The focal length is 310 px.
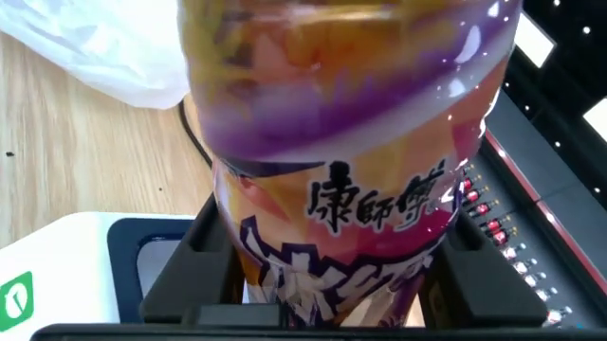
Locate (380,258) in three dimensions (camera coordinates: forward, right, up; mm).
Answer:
(69, 18, -19)

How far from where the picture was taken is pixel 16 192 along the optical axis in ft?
0.45

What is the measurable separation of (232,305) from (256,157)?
3.0 cm

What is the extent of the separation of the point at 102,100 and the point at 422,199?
228mm

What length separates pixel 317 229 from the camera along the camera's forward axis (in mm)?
64

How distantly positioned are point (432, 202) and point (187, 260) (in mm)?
59

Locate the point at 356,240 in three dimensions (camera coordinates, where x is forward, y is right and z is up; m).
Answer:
(0.065, 0.011, -0.015)

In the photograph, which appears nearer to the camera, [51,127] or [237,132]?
[237,132]

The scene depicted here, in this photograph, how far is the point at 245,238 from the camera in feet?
0.24

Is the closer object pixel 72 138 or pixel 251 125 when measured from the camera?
pixel 251 125

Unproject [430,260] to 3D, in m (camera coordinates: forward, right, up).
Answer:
(0.080, 0.033, -0.023)

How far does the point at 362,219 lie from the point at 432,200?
1.6cm

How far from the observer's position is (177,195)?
0.758 feet

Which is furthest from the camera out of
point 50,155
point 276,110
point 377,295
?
point 50,155

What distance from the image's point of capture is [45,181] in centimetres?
15.0

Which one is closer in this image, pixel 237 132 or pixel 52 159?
pixel 237 132

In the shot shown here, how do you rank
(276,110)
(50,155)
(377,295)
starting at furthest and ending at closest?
(50,155) > (377,295) > (276,110)

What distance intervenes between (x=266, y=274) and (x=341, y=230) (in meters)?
0.03

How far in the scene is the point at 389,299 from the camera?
80 millimetres

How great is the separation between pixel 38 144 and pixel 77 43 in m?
0.06

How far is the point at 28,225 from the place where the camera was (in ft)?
0.44

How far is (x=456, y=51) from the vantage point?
0.166ft

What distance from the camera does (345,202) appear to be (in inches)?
2.36
